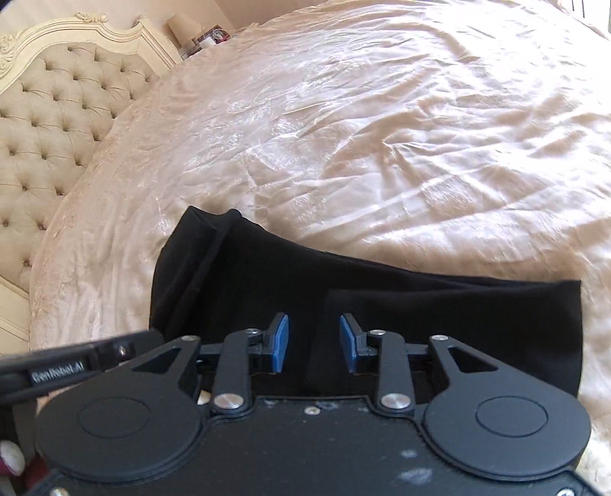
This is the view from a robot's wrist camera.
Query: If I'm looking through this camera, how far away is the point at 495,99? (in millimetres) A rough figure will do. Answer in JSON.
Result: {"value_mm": 295}
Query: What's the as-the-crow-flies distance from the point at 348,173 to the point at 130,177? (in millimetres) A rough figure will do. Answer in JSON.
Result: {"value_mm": 730}
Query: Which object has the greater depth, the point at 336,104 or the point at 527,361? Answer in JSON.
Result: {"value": "point at 336,104"}
